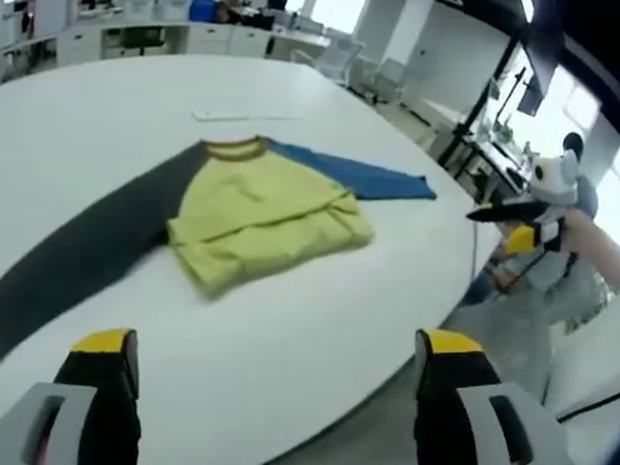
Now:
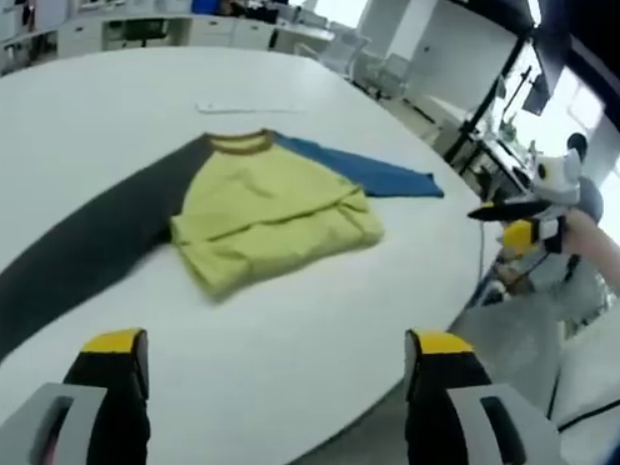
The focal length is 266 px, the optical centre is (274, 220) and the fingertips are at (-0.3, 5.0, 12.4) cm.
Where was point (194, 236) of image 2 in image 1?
[190, 237]
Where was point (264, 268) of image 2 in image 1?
[256, 267]
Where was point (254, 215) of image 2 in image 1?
[247, 218]
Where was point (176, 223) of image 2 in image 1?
[173, 225]
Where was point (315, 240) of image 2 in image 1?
[306, 241]
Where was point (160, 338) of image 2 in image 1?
[155, 335]
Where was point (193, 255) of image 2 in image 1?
[189, 256]
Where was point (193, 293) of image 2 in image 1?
[188, 291]
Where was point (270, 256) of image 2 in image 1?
[262, 257]
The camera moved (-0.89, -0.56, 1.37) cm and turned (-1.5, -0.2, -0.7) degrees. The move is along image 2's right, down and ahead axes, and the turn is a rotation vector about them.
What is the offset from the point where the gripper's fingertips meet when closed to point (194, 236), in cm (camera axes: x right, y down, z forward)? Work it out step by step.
Match in image 1: (190, 237)
Lens distortion: small
Without the rotation = (190, 237) rotated by (1.5, 0.2, 0.7) degrees = (191, 229)
Disparity in y = 229 - 236 = -7 px, too small to triangulate
Estimated depth ≈ 29.0 cm
Right of the camera ≈ -9.0 cm
Down from the camera ≈ 1.8 cm
Offset = (right, down, depth) - fingertips = (-9.0, 1.8, 29.0) - (-0.3, 5.0, 12.4) = (-8.7, -3.2, 16.6) cm
Would closing now pinch that exact spot? no
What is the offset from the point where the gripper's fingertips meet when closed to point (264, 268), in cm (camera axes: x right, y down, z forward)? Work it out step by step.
Match in image 1: (256, 267)
Lens distortion: small
Without the rotation = (256, 267) rotated by (1.5, 0.2, 0.7) degrees = (256, 260)
Disparity in x = 256 - 264 = -8 px, too small to triangulate
Estimated depth ≈ 28.5 cm
Right of the camera = (x - centre x) · depth / focal length = (264 - 274) · 28.5 / 266 = -1.1 cm
Down from the camera = (y - centre y) · depth / focal length = (268 - 220) · 28.5 / 266 = 5.1 cm
Offset = (right, down, depth) - fingertips = (-1.1, 5.1, 28.5) - (-0.3, 5.0, 12.4) = (-0.8, 0.1, 16.1) cm
Would closing now pinch that exact spot? no
